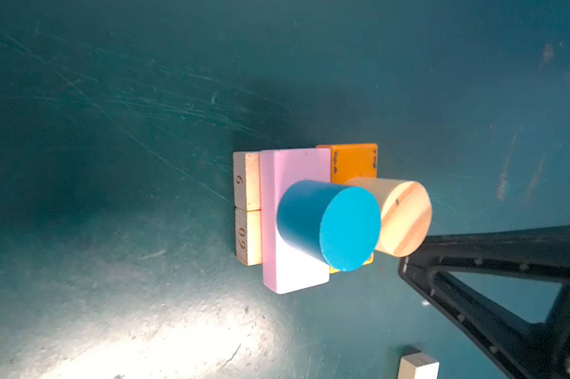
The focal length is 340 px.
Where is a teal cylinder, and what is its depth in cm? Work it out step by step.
Location: (327, 215)
Edge pixels: (283, 195), (377, 242)
Apparent size = sqrt((377 - 283)**2 + (242 - 195)**2) = 105 px
Real size ~ 4.1 cm
Depth = focal length * real size / apparent size = 340 * 4.1 / 105 = 13.3 cm
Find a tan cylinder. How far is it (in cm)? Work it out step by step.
Location: (404, 203)
Edge pixels: (382, 179), (414, 250)
Apparent size = sqrt((414 - 382)**2 + (250 - 179)**2) = 78 px
Real size ~ 3.2 cm
Depth = focal length * real size / apparent size = 340 * 3.2 / 78 = 13.9 cm
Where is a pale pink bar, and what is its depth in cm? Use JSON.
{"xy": [294, 272], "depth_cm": 15.5}
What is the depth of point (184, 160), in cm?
15.3
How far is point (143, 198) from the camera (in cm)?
14.8
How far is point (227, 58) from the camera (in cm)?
15.5
